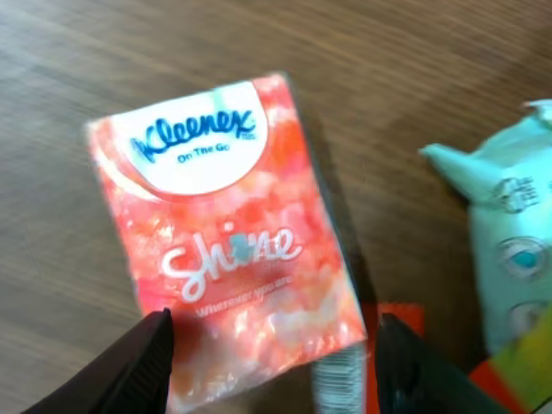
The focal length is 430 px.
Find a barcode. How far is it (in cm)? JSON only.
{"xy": [339, 368], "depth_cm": 13.0}
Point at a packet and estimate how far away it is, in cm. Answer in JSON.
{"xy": [205, 170], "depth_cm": 10.6}
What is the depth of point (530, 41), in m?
0.146
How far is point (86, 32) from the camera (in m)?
0.135
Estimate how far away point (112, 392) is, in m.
0.062
